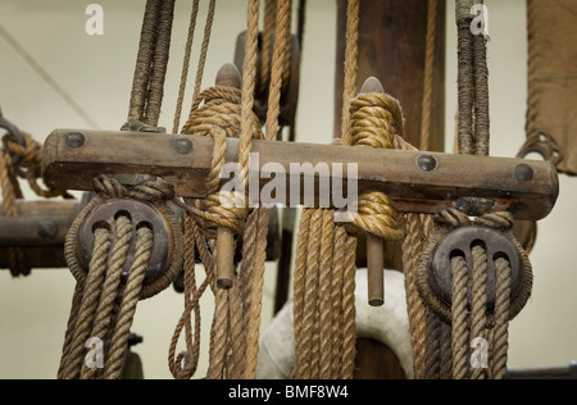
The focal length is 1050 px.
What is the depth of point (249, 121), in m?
1.850
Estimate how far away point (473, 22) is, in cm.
203.5
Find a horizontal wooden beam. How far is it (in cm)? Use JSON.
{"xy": [369, 164], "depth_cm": 186.1}
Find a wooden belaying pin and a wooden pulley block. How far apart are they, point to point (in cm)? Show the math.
Wooden belaying pin: at (371, 239), depth ≈ 183.7 cm
Wooden pulley block: at (464, 250), depth ≈ 184.5 cm
Offset across the image ≈ 16.7 cm
Depth offset = 184.5 - 183.7 = 0.8 cm
Straight-line distance = sqrt(offset across the image^2 + depth offset^2) = sqrt(16.7^2 + 0.8^2) = 16.7 cm
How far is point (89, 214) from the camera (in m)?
1.813
